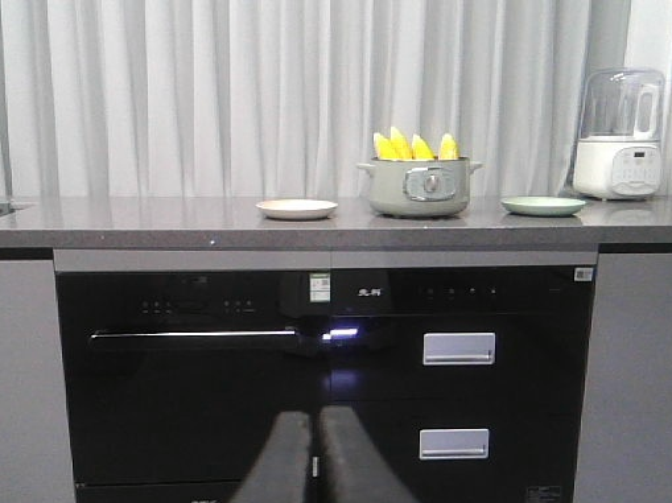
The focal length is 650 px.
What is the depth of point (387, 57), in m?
1.95
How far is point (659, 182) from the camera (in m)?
1.85
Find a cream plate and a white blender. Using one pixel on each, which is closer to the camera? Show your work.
Cream plate: at (297, 206), depth ≈ 163.7 cm
White blender: at (618, 136), depth ≈ 185.9 cm
Depths: 163.7 < 185.9
Closer: cream plate
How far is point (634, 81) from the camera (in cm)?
184.5
